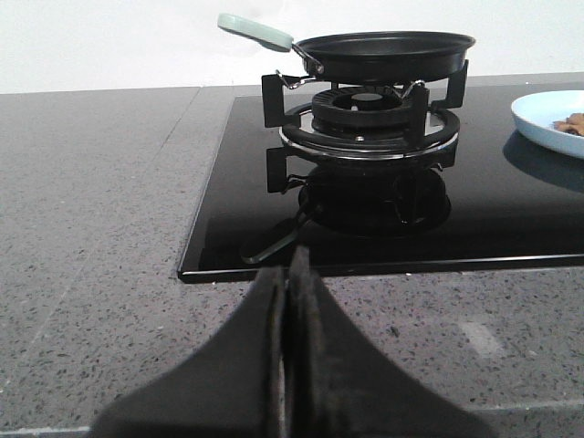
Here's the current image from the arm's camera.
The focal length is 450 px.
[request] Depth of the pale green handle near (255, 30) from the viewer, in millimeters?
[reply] 358 mm.
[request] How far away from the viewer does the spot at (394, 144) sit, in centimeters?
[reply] 38.4 cm.
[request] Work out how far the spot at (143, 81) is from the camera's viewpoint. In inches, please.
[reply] 27.4 in.
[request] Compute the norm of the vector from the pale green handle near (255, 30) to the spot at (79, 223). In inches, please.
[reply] 7.8 in.
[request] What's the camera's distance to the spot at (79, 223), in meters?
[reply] 0.313 m.
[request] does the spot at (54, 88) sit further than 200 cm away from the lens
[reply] No.
